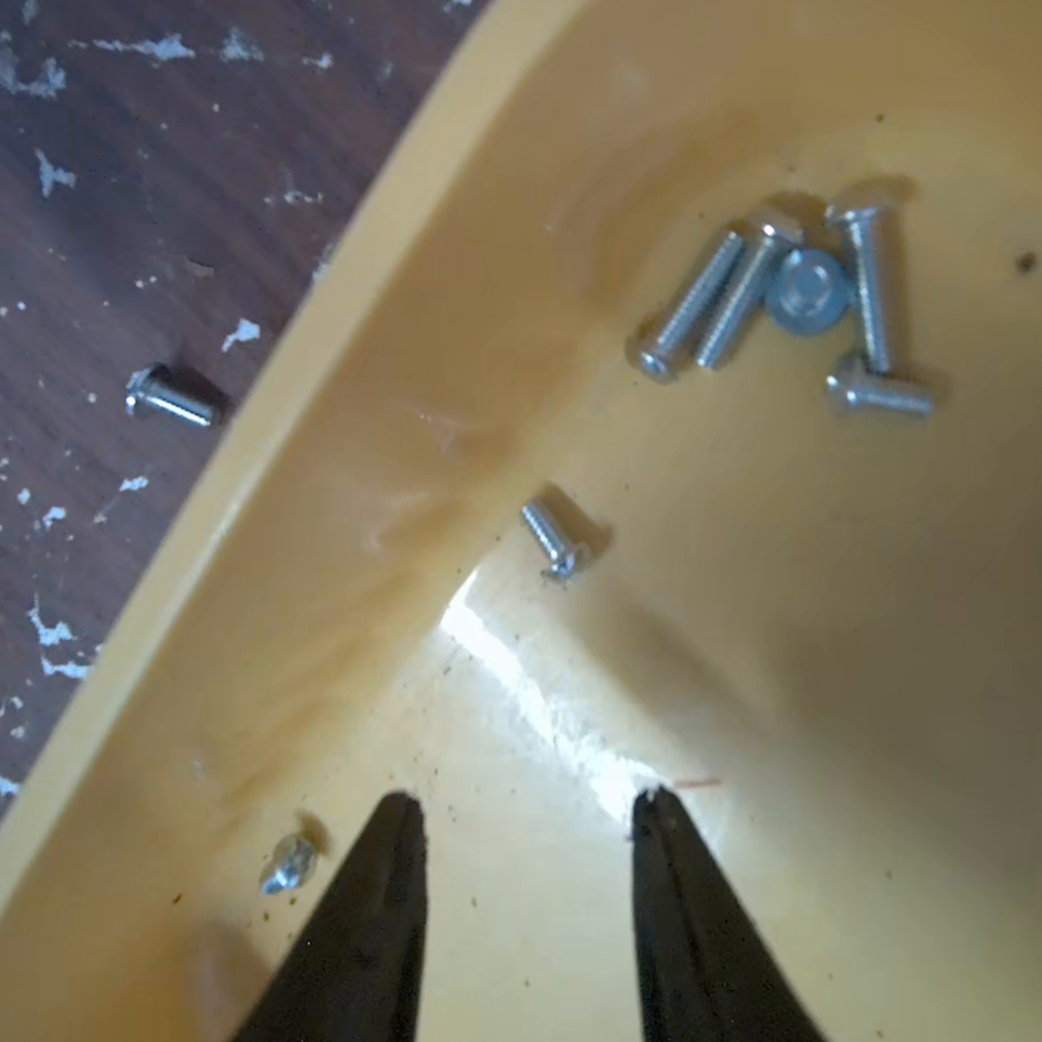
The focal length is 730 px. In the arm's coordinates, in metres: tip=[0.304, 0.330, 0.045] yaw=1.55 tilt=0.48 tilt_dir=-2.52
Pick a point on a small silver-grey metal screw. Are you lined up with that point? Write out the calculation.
Small silver-grey metal screw: at (772, 230)
Spot straight below the gripper: (577, 725)
Gap right in the image ≈ 0.029 m
Gap up in the image ≈ 0.077 m
Image right, in the arm's axes = (cos(yaw), sin(yaw)) = (cos(1.55), sin(1.55)) = (0.021, 1.000)
Image up, in the arm's axes = (-sin(yaw), cos(yaw)) = (-1.000, 0.021)
Move = gap right × image right + gap up × image up = 0.029 × (0.021, 1.000) + 0.077 × (-1.000, 0.021) = (-0.076, 0.031) m
New position = tip + move = (0.304, 0.330) + (-0.076, 0.031) = (0.228, 0.361) m
Distance to move = √((-0.076)² + 0.031²) = 0.082 m
Lined up (within 0.02 m)? 0.082 ≥ 0.02, so no
